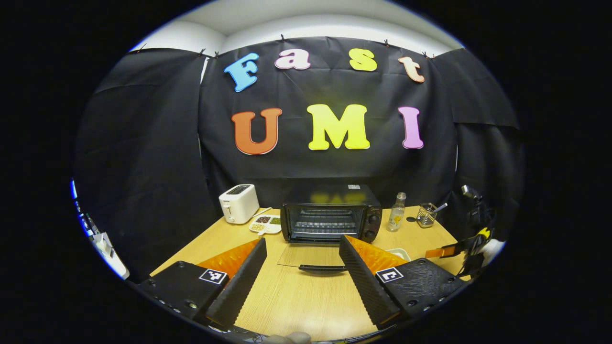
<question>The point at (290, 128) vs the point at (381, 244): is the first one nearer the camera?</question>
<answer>No.</answer>
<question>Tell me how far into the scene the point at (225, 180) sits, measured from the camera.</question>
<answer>About 33.2 inches.</answer>
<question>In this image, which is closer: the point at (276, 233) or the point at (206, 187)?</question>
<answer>The point at (276, 233).</answer>
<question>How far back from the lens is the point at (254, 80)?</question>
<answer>About 28.0 inches.</answer>
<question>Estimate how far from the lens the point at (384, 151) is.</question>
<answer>About 28.4 inches.</answer>
